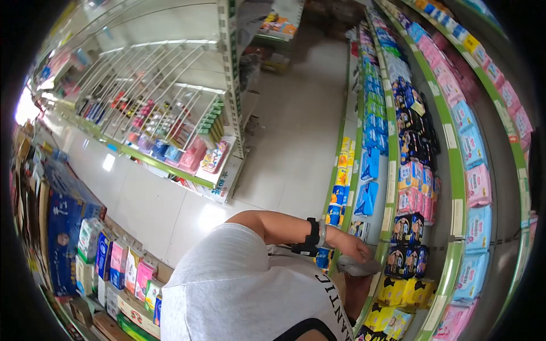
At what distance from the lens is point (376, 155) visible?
98.9 cm

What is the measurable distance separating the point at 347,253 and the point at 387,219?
1.111 feet

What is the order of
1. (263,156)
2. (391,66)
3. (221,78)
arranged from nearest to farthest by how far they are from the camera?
(221,78) → (391,66) → (263,156)

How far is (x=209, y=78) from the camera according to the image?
611 millimetres

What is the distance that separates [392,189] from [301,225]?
51.4 centimetres

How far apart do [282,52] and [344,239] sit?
1.990m

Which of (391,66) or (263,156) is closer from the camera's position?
(391,66)

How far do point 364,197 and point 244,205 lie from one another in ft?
2.938

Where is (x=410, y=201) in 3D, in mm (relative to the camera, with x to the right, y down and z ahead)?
(514, 118, 519)

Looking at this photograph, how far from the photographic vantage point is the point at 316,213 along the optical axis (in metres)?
1.378

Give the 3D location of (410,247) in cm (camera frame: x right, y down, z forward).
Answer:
(47.7, 27.3, 44.4)

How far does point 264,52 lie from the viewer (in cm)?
158.1

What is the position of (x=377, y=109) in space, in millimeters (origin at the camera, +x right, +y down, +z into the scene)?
(768, -472, 1112)

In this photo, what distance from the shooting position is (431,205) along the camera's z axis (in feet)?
1.722

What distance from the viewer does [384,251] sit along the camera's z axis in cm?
55.6

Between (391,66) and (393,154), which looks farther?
(391,66)

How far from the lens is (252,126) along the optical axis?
4.596ft

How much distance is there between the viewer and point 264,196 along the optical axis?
1.414 meters

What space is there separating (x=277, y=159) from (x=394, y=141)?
99.5 cm

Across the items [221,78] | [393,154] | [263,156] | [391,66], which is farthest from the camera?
[263,156]

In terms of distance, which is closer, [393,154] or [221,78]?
[221,78]

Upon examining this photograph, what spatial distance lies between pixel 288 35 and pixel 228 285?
191.9cm

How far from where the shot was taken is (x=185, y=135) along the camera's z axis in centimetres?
77.4
